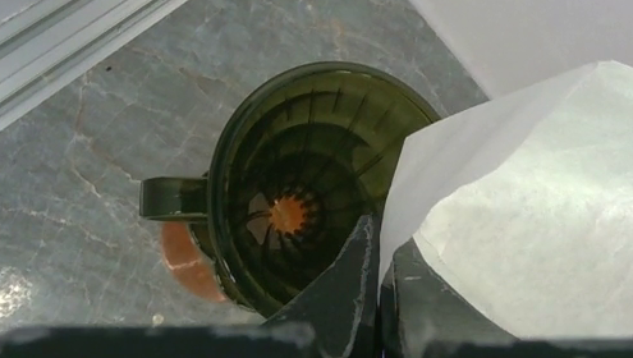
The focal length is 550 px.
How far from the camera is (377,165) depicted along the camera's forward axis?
248 millimetres

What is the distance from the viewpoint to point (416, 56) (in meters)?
0.476

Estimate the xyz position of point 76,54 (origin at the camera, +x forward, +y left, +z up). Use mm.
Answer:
(386, 158, 83)

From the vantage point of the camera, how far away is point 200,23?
1.352 feet

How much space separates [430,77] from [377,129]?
0.261m

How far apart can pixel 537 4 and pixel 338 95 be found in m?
0.258

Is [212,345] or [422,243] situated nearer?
[212,345]

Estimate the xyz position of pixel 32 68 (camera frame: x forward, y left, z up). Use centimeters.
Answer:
(37.8, 18.1, 7.2)

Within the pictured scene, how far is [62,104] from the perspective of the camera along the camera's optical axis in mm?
372

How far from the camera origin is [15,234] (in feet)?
1.158

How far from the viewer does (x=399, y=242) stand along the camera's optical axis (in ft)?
0.400

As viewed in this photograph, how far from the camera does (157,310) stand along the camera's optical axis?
0.374 meters

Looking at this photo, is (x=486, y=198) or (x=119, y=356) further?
(x=486, y=198)

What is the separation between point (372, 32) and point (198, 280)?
0.797 ft

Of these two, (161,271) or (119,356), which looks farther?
(161,271)

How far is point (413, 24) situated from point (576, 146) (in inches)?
14.35

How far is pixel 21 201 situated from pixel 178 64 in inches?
5.18

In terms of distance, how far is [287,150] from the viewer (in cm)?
24.4

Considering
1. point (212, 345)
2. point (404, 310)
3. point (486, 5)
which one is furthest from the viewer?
point (486, 5)

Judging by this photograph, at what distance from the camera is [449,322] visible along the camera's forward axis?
0.078m

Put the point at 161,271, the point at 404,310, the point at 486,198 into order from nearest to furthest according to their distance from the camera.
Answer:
the point at 404,310 → the point at 486,198 → the point at 161,271

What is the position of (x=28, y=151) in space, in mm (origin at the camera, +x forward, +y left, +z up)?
(362, 174, 17)

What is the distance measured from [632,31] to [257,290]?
1.067 feet
